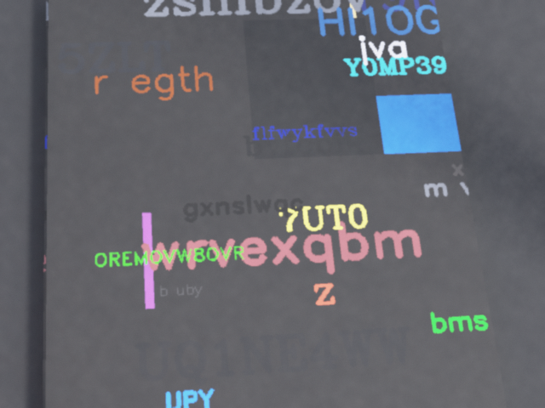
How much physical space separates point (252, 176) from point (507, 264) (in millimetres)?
104

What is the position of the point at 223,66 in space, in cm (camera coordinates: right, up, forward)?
(-1.9, 5.4, 35.9)

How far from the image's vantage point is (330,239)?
33.6 centimetres

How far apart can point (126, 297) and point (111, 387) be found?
0.032m

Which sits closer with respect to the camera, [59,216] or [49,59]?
[59,216]

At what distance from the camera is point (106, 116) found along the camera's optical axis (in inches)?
13.65

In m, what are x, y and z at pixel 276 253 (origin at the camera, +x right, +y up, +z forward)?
(0.001, -0.018, 0.332)

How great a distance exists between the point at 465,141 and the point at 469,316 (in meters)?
0.076

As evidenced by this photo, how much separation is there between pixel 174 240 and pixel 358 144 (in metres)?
0.081

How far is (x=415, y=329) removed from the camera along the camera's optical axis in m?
0.326

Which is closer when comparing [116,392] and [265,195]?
[116,392]

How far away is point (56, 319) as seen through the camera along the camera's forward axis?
0.316 meters

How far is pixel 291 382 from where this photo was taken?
0.315 meters

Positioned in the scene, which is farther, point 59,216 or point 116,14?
point 116,14

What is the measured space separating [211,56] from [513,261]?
142mm

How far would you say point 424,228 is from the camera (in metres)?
0.341

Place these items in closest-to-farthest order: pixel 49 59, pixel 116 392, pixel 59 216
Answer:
pixel 116 392 → pixel 59 216 → pixel 49 59

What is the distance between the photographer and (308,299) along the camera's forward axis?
32.6 centimetres

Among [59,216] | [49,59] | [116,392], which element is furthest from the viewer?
[49,59]

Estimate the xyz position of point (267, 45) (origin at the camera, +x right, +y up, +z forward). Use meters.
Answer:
(-0.002, 0.064, 0.365)

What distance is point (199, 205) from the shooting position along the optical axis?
13.24 inches

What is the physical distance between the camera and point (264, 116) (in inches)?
13.88

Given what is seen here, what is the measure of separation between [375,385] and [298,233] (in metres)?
0.062
